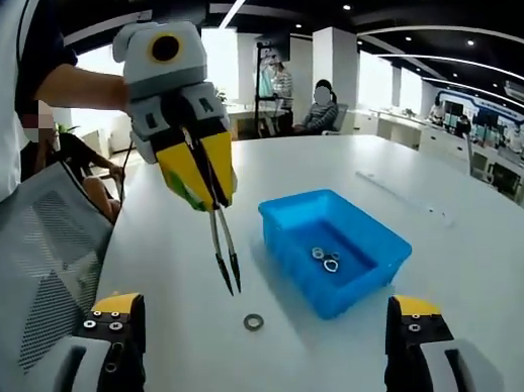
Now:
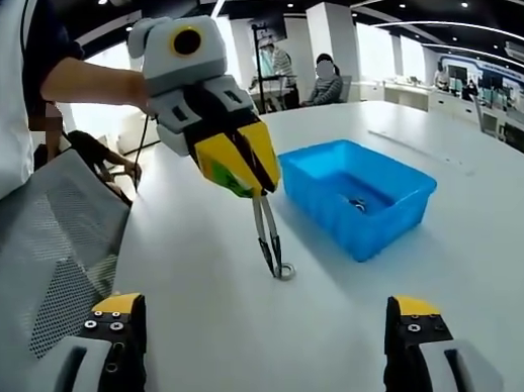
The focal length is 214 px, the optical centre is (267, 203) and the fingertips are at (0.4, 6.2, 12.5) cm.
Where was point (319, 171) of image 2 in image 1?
[299, 220]
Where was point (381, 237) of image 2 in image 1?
[348, 301]
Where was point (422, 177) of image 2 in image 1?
[398, 241]
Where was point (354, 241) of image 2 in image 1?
[322, 301]
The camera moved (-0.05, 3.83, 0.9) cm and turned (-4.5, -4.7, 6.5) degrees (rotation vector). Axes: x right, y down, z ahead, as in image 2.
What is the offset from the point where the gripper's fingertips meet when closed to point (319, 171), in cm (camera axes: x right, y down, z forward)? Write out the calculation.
Match in image 1: (299, 220)
Lens distortion: small
Corrected for the turn = (299, 220) rotated by (4.5, 4.7, -6.5) degrees = (318, 199)
Parallax in y = 199 - 171 = 28 px
Pixels from centre = 199 - 203 = -4 px
Depth = (focal length × move down - pixels from centre × move ahead) / parallax = (214 × 3.83 - (-4) × 0.9) / 28 = (819.62 - (-3.6)) / 28 = 823.22 / 28 = 29.4 cm
Right of the camera = (x - centre x) × depth / focal length = (319 - 267) × 29.4 / 214 = 7.1 cm
Down from the camera = (y - centre y) × depth / focal length = (171 - 203) × 29.4 / 214 = -4.4 cm
Offset = (right, down, depth) - fingertips = (7.1, -4.4, 29.4) - (0.4, 6.2, 12.5) = (6.7, -10.6, 16.9) cm
If I closed now, would that point be between the fingertips? no
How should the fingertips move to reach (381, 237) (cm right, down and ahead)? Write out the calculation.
Match in image 1: (348, 301)
Lens distortion: too large to triangulate
Depth by eye ≈ 16.6 cm
Right of the camera ≈ 9.9 cm
Down from the camera ≈ 3.0 cm
Offset = (right, down, depth) - fingertips = (9.9, 3.0, 16.6) - (0.4, 6.2, 12.5) = (9.5, -3.2, 4.1) cm
If I closed now, would that point be between the fingertips? no
